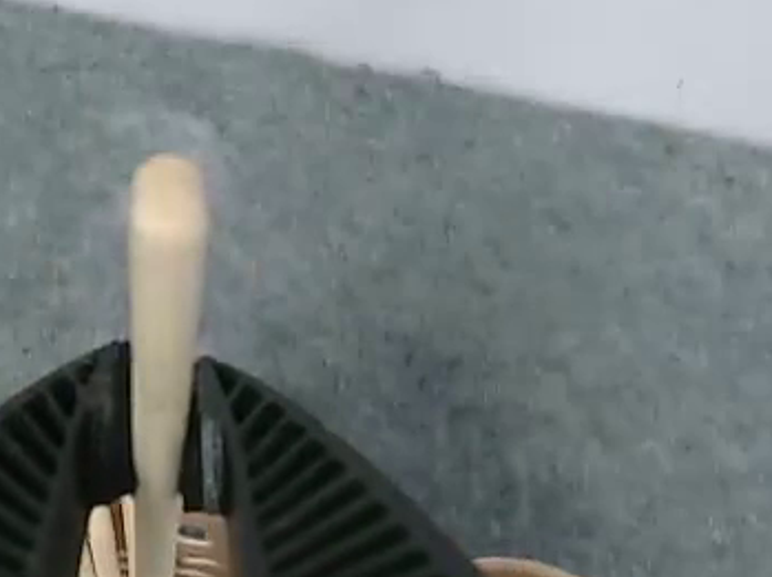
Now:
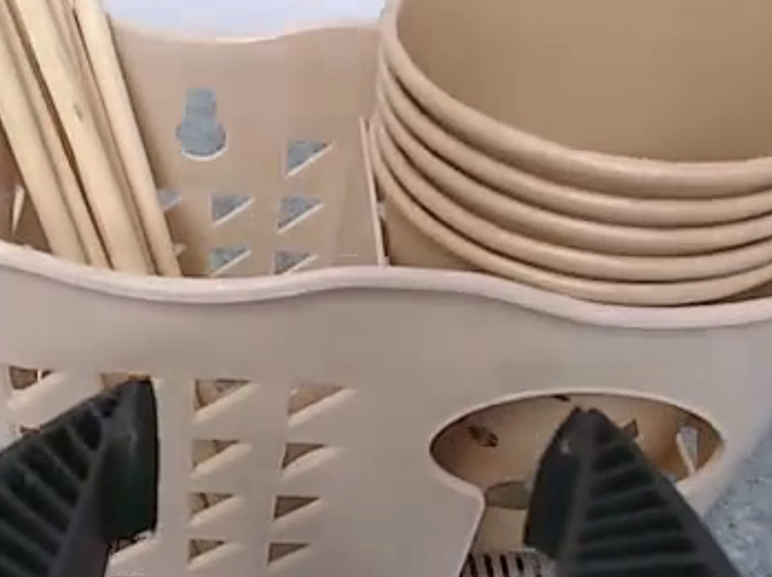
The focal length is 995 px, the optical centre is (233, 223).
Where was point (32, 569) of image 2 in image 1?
on the gripper
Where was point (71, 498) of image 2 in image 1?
on the gripper
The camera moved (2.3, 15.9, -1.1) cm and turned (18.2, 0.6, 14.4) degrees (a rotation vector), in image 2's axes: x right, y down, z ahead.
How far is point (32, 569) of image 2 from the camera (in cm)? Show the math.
Match in image 1: it moves with the camera, so can't triangulate
Depth by eye ≈ 9.6 cm
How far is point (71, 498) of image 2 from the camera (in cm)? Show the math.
Match in image 1: it moves with the camera, so can't triangulate
Depth by eye ≈ 10.8 cm
